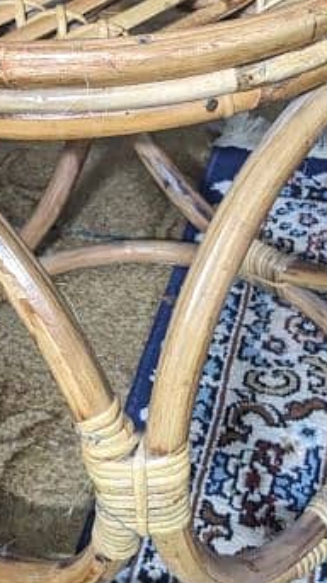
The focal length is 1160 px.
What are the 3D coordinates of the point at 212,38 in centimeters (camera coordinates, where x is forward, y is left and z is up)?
(52, -2, 12)

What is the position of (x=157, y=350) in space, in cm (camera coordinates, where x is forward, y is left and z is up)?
(89, 0, -4)

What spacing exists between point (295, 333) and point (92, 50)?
442 millimetres

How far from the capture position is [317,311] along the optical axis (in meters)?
0.90

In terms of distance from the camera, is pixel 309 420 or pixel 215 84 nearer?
pixel 215 84

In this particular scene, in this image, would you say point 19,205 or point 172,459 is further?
point 19,205

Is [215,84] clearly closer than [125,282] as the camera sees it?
Yes

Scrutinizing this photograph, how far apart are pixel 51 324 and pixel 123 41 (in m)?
0.14

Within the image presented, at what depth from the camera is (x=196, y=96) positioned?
53 cm

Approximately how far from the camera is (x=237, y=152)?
1105 mm

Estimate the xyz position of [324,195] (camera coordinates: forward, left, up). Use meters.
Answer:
(1.05, -0.15, 0.09)

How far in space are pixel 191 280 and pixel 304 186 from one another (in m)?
0.52

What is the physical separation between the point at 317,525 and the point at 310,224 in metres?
0.36

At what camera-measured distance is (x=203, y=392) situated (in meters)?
0.86

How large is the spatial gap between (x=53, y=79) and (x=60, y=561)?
28cm

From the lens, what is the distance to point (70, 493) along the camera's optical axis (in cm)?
80

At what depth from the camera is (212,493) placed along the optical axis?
792mm

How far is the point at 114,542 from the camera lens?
24.0 inches

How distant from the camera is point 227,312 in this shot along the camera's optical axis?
930 mm

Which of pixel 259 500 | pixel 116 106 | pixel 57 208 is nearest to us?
pixel 116 106

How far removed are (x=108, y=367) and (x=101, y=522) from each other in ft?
0.95

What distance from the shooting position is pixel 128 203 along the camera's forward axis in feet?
3.49

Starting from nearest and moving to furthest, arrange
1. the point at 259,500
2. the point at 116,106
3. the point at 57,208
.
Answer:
the point at 116,106 → the point at 259,500 → the point at 57,208
